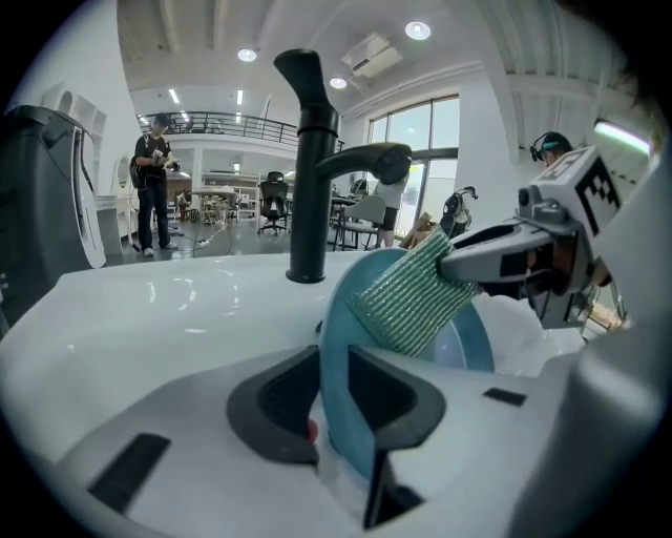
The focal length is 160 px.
As for the surface at x=423, y=182 and the green scrubber @ x=411, y=298, the farther away is the surface at x=423, y=182.
By my estimate, the surface at x=342, y=147 is 210.4 inches from the camera.
Seen from the camera, the surface at x=311, y=204 lies at a depth of 5.7 inches.
Of the surface at x=378, y=213 and the surface at x=387, y=208, the one farther from the camera is the surface at x=387, y=208.
The surface at x=424, y=267 is at a depth of 5.0 inches.
The surface at x=318, y=153 has a depth from the camera of 5.0 inches.
Straight-line distance, the green scrubber @ x=411, y=298 to the surface at x=387, y=208: 85.2 inches.
